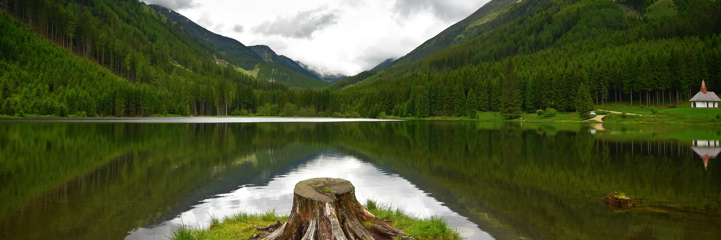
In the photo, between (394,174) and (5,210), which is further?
(394,174)

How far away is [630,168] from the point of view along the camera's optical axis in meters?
21.3

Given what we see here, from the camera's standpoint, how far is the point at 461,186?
16896 mm

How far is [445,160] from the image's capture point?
2530 centimetres

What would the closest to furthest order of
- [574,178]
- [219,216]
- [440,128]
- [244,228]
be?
[244,228] → [219,216] → [574,178] → [440,128]

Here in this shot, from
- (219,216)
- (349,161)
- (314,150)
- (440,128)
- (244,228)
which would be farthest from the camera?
(440,128)

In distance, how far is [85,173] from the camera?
59.5ft

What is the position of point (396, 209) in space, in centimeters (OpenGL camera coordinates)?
(128, -326, -1287)

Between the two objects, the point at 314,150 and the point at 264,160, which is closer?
the point at 264,160

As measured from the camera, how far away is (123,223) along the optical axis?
10.7 meters

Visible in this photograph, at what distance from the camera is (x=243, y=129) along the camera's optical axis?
65.4 m

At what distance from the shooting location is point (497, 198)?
14586 mm

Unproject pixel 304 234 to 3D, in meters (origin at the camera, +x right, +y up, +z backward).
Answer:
(-1.25, -2.55, -7.79)

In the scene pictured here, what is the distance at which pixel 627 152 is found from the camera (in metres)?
29.2

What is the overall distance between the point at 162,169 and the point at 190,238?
13344 mm

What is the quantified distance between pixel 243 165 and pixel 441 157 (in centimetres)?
1452

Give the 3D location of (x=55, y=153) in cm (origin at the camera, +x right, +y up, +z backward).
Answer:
(-2282, -249, -2544)

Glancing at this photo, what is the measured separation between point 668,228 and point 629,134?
49218 mm

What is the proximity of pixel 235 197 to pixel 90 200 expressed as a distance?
5315 mm

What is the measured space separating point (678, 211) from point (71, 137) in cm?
5089

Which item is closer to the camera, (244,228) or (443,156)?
(244,228)

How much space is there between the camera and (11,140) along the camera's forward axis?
32.9 meters

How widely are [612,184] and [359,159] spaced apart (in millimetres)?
15162
